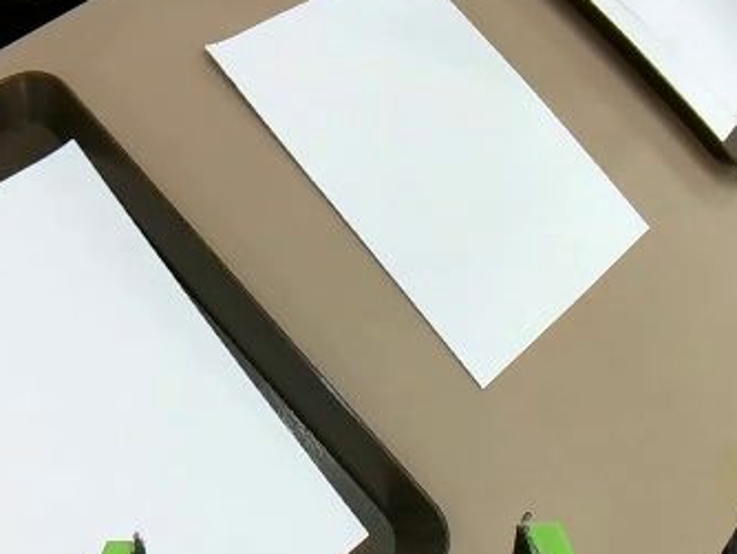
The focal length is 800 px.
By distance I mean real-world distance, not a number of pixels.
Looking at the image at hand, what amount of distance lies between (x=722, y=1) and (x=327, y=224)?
552mm

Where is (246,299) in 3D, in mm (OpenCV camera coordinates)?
(-68, 12, 443)

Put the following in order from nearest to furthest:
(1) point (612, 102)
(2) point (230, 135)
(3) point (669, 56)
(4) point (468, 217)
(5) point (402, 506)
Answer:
(5) point (402, 506)
(2) point (230, 135)
(4) point (468, 217)
(1) point (612, 102)
(3) point (669, 56)

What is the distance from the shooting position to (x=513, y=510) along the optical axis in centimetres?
48.2

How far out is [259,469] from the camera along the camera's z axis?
1.420 ft

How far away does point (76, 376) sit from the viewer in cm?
41.5

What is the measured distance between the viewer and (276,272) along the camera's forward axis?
19.14 inches

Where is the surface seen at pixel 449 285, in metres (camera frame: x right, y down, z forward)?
(0.053, 0.006, 0.524)

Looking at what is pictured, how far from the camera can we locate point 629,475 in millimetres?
521

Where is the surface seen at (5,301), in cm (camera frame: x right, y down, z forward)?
(-20.3, 1.3, 41.6)

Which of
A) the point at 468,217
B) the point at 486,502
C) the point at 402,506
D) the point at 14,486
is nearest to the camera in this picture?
the point at 14,486

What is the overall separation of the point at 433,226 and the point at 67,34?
0.925 ft

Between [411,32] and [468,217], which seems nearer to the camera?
[468,217]

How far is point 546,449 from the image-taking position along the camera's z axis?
1.659 feet

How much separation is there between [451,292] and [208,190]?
17.0cm

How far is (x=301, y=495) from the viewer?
435 mm

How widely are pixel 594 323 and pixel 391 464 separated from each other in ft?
0.668

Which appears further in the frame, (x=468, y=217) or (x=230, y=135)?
(x=468, y=217)

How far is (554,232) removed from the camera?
0.573 meters

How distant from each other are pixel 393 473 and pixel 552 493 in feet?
0.409

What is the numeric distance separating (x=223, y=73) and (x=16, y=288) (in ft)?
0.676

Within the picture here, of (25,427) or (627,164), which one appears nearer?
(25,427)

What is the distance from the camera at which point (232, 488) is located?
42.3 centimetres
